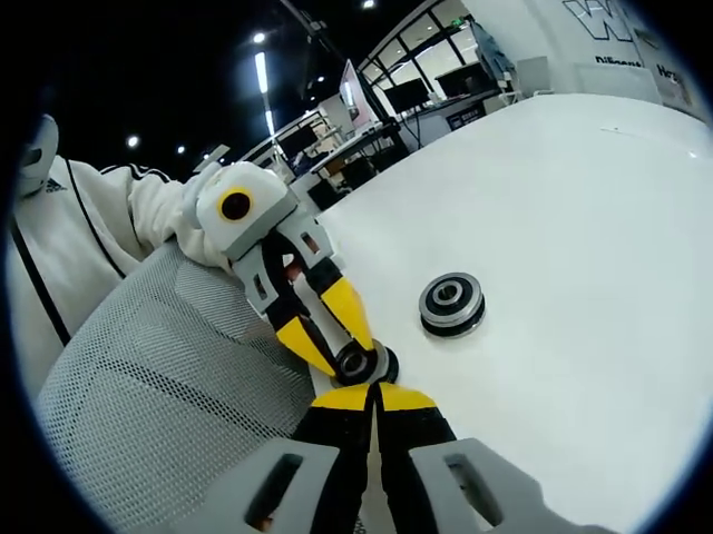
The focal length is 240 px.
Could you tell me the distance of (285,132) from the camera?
13.360ft

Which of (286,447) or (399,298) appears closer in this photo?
(286,447)

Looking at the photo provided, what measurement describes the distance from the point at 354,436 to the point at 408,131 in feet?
8.015

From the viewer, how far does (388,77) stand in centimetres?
317.5

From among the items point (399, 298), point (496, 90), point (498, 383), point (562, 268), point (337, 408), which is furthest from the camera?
point (496, 90)

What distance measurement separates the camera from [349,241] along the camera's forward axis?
0.335 m

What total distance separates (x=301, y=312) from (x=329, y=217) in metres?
0.372

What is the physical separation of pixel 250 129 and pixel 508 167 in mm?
4981

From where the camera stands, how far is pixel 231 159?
403.7cm

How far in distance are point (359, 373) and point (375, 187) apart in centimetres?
43.2

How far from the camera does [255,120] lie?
3.464 metres

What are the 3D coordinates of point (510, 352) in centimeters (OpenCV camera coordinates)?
(7.9, 4.3, 10.8)

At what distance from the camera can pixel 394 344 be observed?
16.0 cm

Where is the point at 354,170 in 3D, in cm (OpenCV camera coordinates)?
(-17.8, -150.4, 322.2)

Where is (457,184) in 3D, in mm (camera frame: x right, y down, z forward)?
(127, -126, 299)

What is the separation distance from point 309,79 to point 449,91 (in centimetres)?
270.9

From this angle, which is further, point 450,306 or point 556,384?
point 450,306

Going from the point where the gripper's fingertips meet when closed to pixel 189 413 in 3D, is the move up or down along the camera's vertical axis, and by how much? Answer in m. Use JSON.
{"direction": "down", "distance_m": 0.035}

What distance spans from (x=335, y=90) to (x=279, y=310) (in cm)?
542.7

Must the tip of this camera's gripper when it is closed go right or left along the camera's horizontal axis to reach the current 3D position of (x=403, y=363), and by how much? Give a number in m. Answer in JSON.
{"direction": "right", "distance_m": 0.020}

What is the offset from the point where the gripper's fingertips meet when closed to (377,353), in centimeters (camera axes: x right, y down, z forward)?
(0.2, -1.4, 1.2)

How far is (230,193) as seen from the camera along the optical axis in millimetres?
126

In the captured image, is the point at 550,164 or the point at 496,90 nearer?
the point at 550,164

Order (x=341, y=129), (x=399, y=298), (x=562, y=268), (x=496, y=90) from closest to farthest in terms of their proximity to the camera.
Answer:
1. (x=562, y=268)
2. (x=399, y=298)
3. (x=496, y=90)
4. (x=341, y=129)

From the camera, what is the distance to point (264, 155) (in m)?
4.291

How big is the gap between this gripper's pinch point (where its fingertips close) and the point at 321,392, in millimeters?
57

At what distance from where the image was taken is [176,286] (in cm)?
19.7
